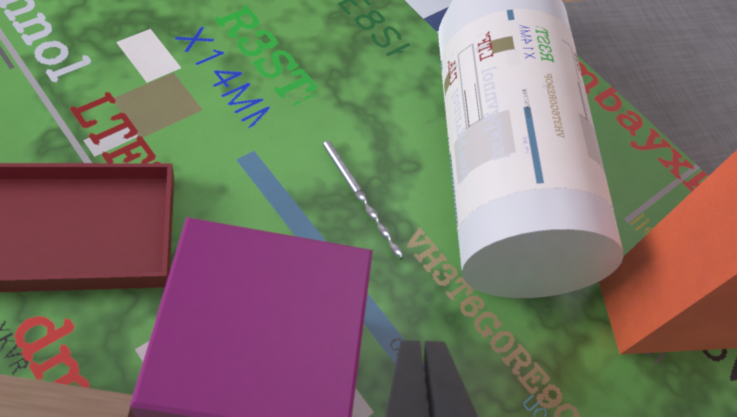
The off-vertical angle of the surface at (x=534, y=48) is 88°.
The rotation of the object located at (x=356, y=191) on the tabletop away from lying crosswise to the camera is 59°.
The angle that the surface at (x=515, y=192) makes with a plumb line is 56°.
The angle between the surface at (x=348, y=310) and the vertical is 90°.
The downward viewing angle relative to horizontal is 58°.
